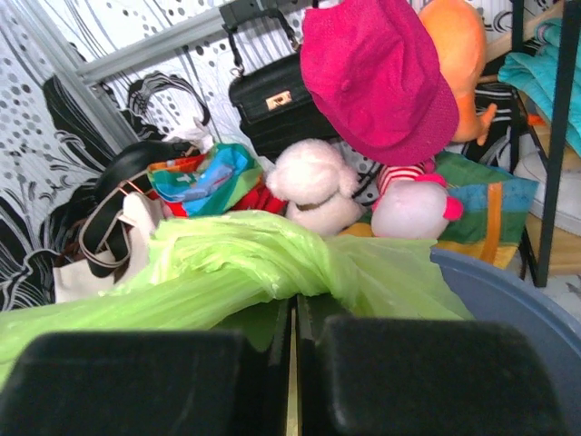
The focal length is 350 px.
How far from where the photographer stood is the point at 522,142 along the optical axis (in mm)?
548

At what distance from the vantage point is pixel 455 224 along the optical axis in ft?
1.772

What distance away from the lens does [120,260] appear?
637 mm

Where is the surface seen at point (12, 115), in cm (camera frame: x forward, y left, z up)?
(61.8, 49.6, 19.0)

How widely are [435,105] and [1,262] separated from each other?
72.7cm

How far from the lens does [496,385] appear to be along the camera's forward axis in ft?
0.101

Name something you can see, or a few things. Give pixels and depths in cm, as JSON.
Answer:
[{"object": "black leather handbag", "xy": [271, 100], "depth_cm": 55.7}]

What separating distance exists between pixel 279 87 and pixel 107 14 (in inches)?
13.73

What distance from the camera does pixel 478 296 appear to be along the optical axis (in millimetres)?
224

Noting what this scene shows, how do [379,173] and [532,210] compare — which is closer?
[532,210]

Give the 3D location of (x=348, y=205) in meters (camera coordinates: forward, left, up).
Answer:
(0.616, -0.098, 0.030)

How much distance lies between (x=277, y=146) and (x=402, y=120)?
0.246 meters

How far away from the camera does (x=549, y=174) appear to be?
353mm

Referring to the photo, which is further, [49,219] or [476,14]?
[49,219]

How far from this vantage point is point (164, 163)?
66.2cm

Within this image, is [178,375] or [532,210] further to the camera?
[532,210]

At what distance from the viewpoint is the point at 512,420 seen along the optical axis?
2.9cm

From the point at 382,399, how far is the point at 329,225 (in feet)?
1.931
